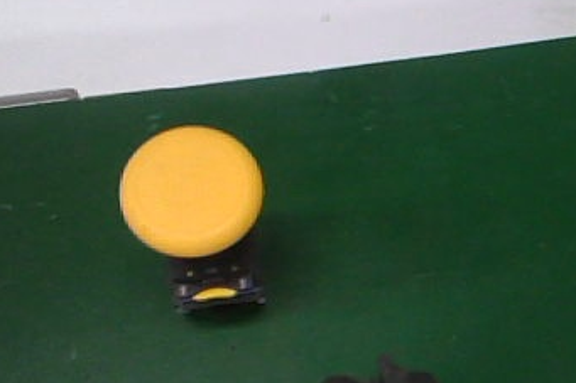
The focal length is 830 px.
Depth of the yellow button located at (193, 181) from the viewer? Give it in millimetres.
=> 233 mm.
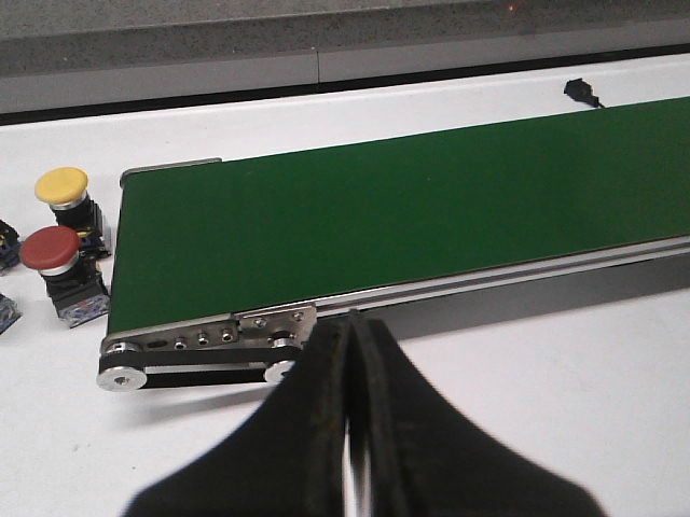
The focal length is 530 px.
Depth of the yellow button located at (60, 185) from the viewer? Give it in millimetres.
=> 405 mm.
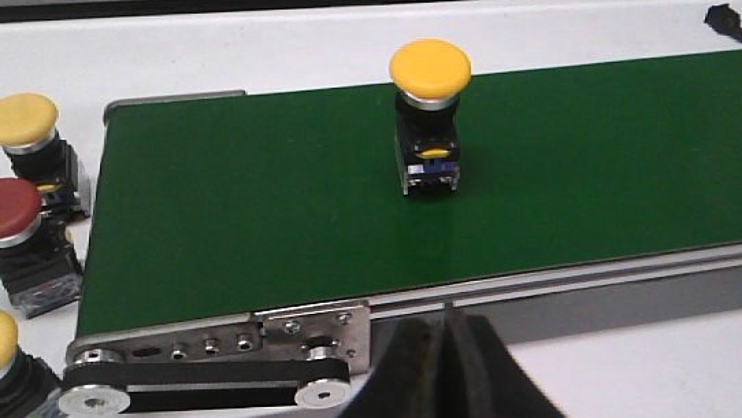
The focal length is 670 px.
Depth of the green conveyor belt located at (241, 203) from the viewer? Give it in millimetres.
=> 347 mm.
